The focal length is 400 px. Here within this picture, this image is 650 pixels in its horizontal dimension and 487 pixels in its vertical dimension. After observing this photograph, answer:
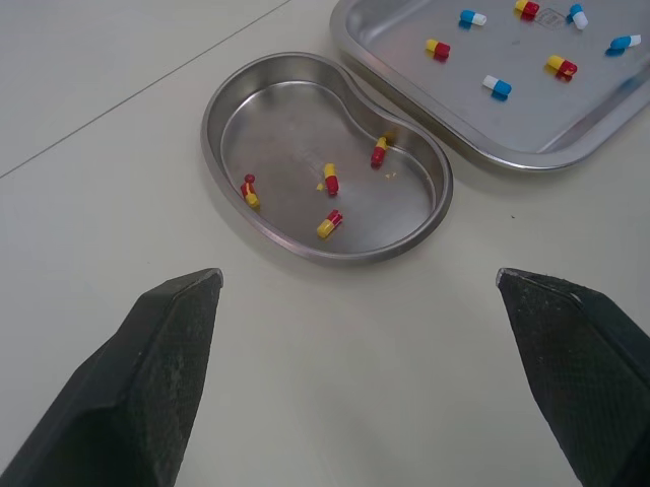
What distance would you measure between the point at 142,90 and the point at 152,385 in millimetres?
313

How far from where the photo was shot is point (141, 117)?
29.9 centimetres

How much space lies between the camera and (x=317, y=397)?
0.675ft

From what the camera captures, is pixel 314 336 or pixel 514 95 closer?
pixel 314 336

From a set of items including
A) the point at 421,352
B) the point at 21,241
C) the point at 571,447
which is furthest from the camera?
the point at 21,241

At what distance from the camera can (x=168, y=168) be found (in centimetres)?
27.6

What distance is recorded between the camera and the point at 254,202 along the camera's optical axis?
0.252 m

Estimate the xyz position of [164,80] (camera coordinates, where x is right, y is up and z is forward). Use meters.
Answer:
(-0.130, 0.130, 0.315)

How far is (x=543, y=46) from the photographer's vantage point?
297mm

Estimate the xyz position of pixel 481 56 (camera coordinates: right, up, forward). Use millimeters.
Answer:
(115, 141, 298)

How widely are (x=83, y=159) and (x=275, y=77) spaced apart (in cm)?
15.1

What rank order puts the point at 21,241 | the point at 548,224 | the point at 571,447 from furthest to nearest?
the point at 21,241, the point at 548,224, the point at 571,447

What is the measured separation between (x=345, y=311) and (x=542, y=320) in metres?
0.145

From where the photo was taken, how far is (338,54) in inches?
12.25

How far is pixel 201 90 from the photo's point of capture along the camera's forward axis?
1.004 ft

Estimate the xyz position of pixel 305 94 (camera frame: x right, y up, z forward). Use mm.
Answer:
(-17, 110, 293)

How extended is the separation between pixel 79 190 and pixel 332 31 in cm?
21.1

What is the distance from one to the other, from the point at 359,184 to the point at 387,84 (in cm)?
7.1

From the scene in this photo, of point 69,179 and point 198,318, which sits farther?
point 69,179

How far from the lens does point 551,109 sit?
0.892 feet

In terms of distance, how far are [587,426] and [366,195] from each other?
196mm

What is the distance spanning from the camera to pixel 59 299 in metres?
0.242

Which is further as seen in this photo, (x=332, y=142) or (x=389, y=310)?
(x=332, y=142)
